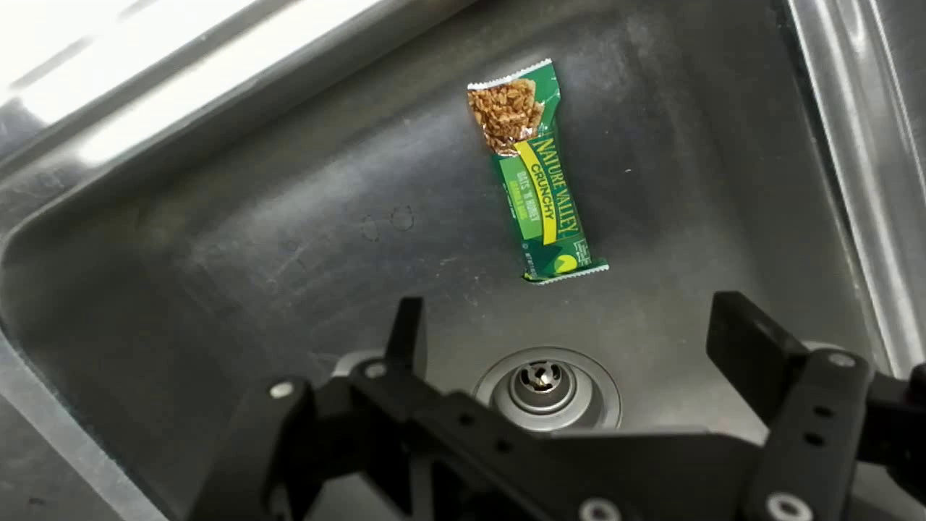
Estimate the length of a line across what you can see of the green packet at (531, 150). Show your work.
Real size ≈ 13.7 cm
Edge pixels: (508, 76), (571, 277)
Apparent size = √((571 - 508)² + (277 - 76)²) = 211 px
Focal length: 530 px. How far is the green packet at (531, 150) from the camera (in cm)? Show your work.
Depth = focal length × real size / apparent size = 530 × 13.7 / 211 = 34.4 cm
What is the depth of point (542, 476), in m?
0.077
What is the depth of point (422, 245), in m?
0.359
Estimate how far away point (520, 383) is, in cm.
42.0
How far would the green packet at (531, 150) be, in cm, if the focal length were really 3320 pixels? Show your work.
Depth = focal length × real size / apparent size = 3320 × 13.7 / 211 = 215.6 cm
